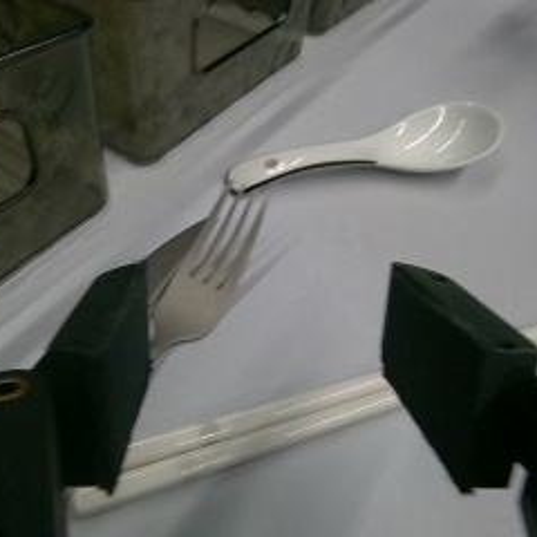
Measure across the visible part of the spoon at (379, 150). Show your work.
Actual size ~ 13.6 cm
Endpoints: (226, 181), (502, 126)
Size in pixels = sqrt((502 - 226)**2 + (181 - 126)**2) = 281 px
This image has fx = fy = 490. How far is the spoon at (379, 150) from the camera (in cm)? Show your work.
Depth = focal length * actual size / size in pixels = 490 * 13.6 / 281 = 23.7 cm
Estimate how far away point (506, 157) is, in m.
0.254
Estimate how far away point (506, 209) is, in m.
0.229
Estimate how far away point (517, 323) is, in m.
0.188
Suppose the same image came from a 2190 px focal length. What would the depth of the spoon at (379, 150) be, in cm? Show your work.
Depth = focal length * actual size / size in pixels = 2190 * 13.6 / 281 = 106.0 cm
